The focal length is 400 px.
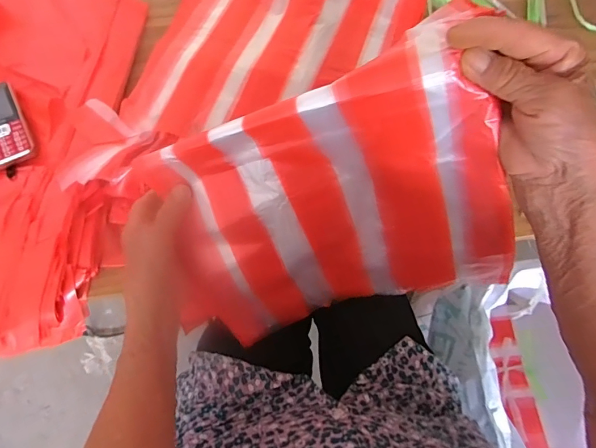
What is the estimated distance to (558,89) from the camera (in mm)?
232

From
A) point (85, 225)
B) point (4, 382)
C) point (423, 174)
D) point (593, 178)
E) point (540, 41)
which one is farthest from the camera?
point (4, 382)

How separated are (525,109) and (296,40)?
332mm

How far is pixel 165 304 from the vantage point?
358 mm

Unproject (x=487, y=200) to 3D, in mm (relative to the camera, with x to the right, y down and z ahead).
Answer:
(147, -21, 319)

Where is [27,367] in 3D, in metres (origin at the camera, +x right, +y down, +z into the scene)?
(-0.536, 0.277, 0.796)

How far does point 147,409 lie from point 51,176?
0.298 meters

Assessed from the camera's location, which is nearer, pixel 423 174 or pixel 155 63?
pixel 423 174

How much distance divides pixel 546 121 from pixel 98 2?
616 mm

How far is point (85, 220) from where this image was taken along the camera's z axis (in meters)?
0.461

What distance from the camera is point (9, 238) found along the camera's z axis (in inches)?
16.77

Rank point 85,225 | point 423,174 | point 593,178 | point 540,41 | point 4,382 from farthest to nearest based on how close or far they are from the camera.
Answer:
point 4,382, point 85,225, point 423,174, point 593,178, point 540,41

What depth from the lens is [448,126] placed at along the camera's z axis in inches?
11.12

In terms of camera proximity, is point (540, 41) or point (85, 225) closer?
point (540, 41)

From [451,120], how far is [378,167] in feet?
0.251

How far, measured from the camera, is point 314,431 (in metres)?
0.380

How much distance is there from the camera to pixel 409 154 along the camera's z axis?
12.49 inches

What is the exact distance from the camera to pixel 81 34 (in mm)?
542

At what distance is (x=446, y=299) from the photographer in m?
0.621

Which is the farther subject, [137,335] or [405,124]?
[137,335]

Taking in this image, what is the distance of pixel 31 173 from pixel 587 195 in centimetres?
54.4

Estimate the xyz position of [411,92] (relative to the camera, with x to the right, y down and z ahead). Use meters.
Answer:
(0.075, -0.089, 0.261)

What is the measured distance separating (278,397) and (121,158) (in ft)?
1.069
